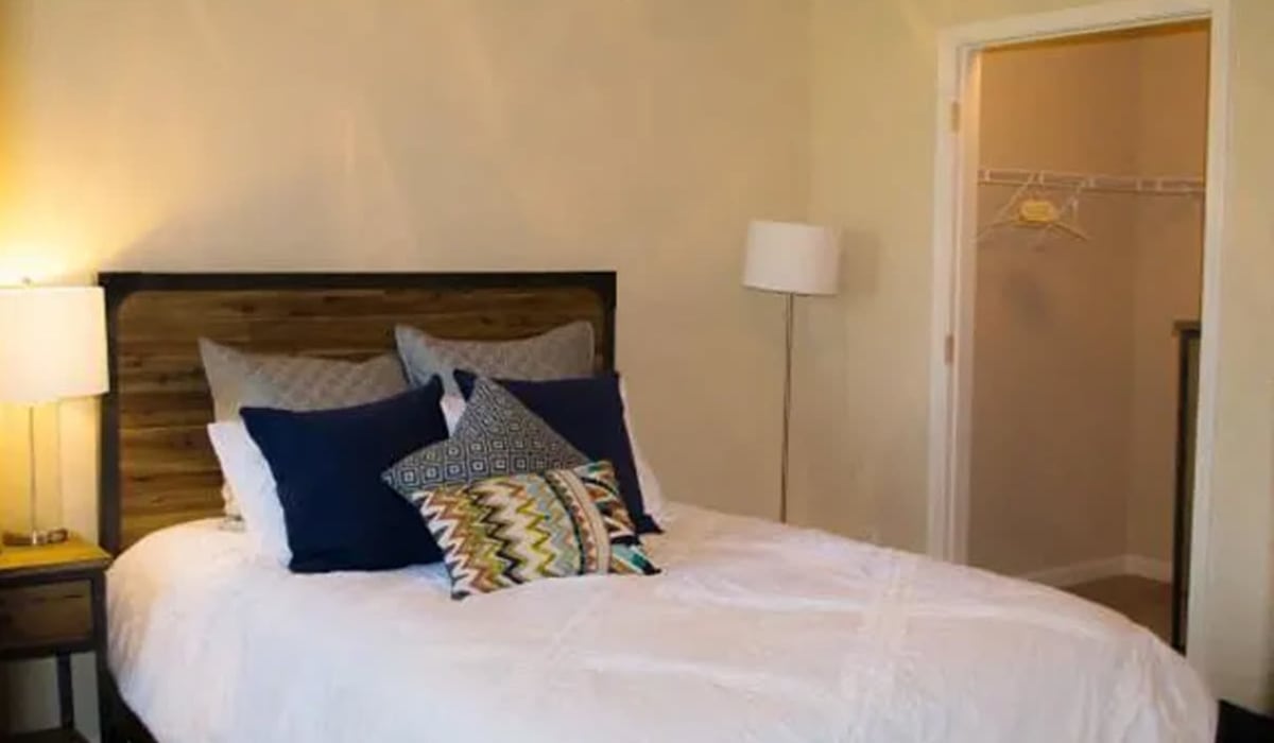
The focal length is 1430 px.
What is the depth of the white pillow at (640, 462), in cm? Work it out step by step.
Edges: (625, 377), (659, 529)
Real span ≈ 41.3 cm
Span in the image = √((659 - 625)² + (529 - 377)²) = 156 px
Distance from the camera = focal length · real span / span in the image = 1430 · 41.3 / 156 = 378.6 cm
